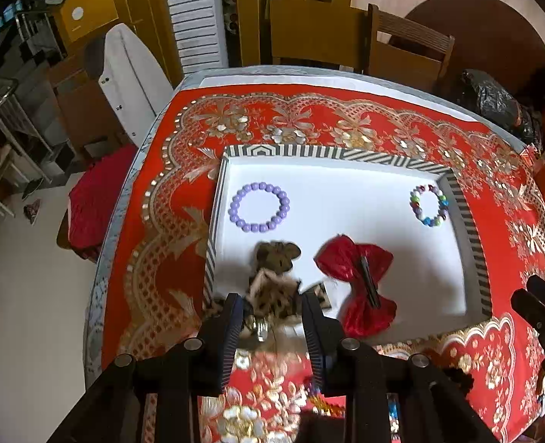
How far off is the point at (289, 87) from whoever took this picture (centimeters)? 41.3
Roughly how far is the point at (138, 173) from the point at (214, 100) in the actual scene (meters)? 0.198
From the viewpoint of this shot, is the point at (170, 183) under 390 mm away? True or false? true
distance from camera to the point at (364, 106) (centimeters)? 39.0
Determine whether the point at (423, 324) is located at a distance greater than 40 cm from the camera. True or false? false
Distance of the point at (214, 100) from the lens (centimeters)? 39.0
